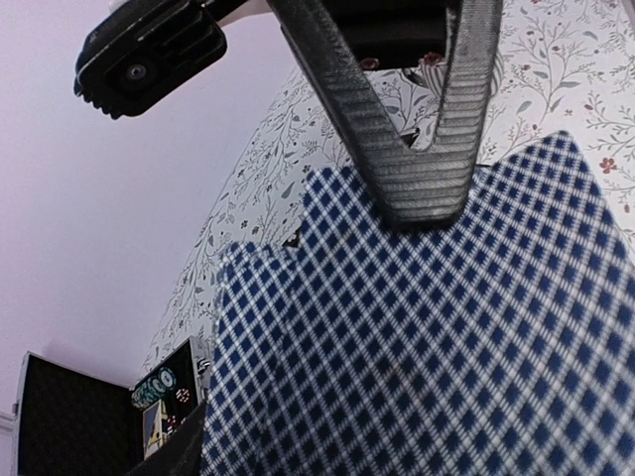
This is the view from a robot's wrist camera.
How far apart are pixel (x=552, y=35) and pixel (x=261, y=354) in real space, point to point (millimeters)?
513 millimeters
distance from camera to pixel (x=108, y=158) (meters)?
0.515 meters
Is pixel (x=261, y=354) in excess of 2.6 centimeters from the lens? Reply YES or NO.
YES
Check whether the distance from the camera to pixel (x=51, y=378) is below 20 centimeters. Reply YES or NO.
NO
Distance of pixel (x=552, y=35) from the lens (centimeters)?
32.4 centimeters
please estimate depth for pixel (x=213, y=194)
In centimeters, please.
67.2 centimeters
